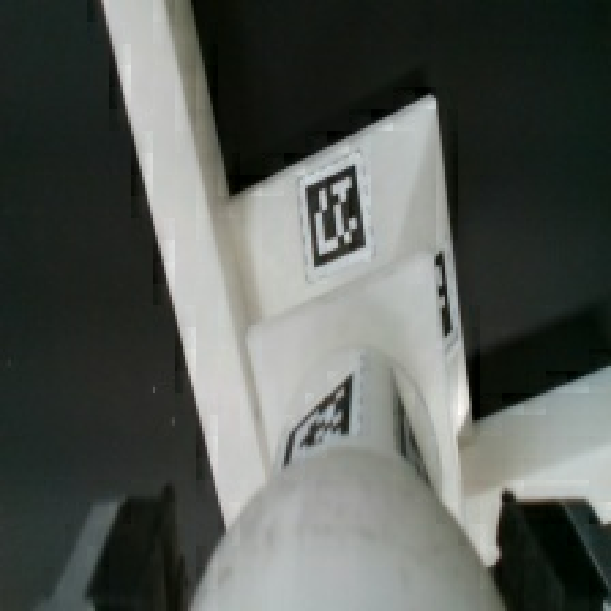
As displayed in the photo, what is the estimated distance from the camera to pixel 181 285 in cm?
16.0

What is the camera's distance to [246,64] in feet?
0.57

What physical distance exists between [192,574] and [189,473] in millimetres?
34

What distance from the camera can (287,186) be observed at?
0.570 ft

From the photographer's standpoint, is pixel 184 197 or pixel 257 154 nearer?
pixel 184 197

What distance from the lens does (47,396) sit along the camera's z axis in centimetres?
20.7

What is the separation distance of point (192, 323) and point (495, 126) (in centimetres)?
12.7

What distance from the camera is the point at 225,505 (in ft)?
0.58

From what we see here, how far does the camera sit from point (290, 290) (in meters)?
0.17

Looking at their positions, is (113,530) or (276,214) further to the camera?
(276,214)

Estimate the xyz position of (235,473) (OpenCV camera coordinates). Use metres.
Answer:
(-0.030, 0.039, 0.175)

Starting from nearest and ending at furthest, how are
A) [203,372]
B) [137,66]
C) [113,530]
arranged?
[113,530]
[137,66]
[203,372]

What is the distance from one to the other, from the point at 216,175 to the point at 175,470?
8.9cm

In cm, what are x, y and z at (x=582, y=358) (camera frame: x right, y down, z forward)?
(12.0, 1.4, 19.0)

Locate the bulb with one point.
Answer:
[342, 533]

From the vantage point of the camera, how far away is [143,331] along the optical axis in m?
0.20

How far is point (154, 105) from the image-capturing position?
0.15 meters

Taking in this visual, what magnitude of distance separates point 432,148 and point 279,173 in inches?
2.39
